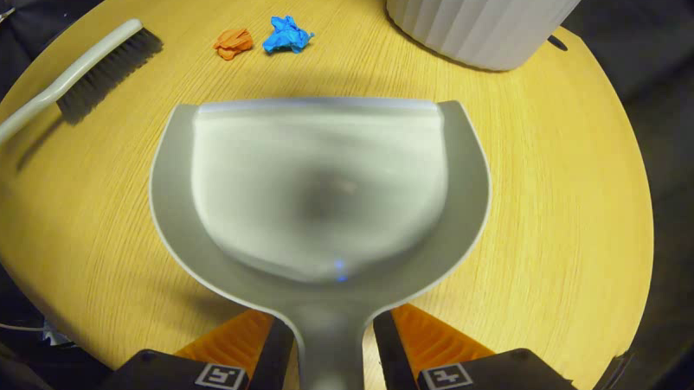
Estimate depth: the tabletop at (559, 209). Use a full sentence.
The tabletop at (559, 209) sits 186 mm from the camera.
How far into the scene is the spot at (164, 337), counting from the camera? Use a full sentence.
From where the picture was taken, the spot at (164, 337) is about 133 mm away.
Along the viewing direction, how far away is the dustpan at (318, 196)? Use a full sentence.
The camera is separated from the dustpan at (318, 196) by 174 mm.
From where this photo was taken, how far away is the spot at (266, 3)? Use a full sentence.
The estimated depth of the spot at (266, 3) from the camera is 257 mm.
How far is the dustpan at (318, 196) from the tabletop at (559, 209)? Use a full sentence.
In the real scene, the dustpan at (318, 196) and the tabletop at (559, 209) are separated by 200 mm, point to point.
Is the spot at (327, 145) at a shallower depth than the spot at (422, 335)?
no
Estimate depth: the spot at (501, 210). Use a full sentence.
The spot at (501, 210) sits 183 mm from the camera.
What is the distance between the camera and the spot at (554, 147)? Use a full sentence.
The distance from the camera to the spot at (554, 147) is 208 mm.
